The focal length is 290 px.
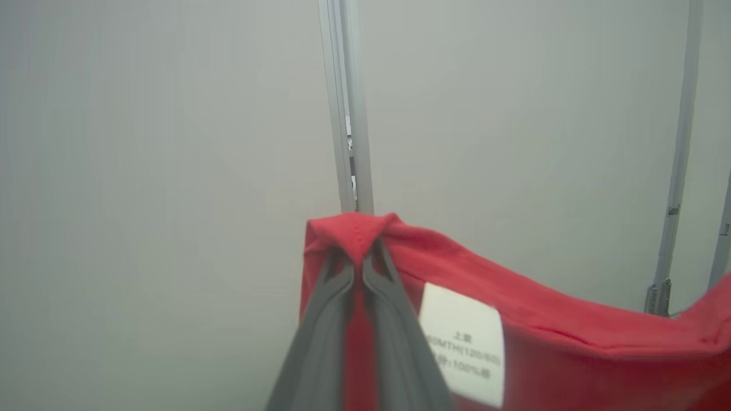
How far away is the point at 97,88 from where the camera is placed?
0.484 m

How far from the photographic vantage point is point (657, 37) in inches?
28.70

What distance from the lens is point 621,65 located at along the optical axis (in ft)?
2.378

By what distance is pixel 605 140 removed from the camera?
0.773m

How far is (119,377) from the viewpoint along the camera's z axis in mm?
610

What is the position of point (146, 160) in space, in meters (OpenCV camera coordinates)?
(-0.415, -0.085, 0.531)

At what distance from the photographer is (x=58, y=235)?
1.704 ft

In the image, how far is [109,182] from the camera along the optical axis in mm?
522

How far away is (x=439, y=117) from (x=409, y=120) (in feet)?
0.237

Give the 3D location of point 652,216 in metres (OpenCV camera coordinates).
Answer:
(0.902, 0.035, 0.879)

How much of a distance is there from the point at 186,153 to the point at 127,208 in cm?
15.8

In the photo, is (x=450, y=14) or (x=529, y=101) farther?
(x=529, y=101)

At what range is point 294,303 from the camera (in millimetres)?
671

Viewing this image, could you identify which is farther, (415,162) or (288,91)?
(415,162)

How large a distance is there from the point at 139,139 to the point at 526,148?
0.854 metres

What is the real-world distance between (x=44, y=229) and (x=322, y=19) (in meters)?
0.668
